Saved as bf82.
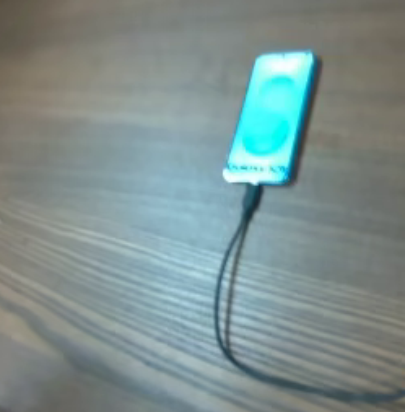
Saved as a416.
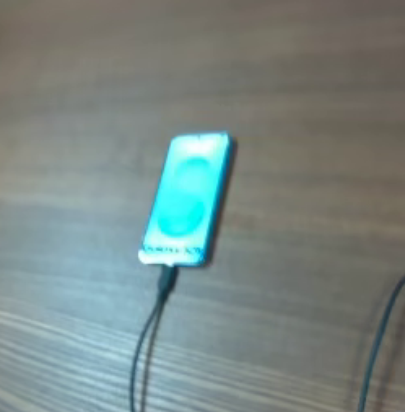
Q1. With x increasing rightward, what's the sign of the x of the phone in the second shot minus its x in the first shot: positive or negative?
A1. Negative

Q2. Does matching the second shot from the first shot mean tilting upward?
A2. Yes

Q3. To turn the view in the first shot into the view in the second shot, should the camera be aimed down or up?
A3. Up

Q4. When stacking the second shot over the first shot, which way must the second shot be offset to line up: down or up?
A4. Up

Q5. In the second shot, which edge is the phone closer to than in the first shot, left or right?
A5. Left

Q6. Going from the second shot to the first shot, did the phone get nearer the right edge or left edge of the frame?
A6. Right edge

